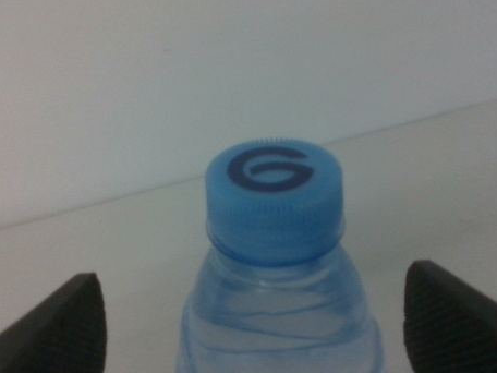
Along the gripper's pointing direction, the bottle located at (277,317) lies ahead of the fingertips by 14.2 centimeters.
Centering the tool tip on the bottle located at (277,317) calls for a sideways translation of 1.7 centimeters right.
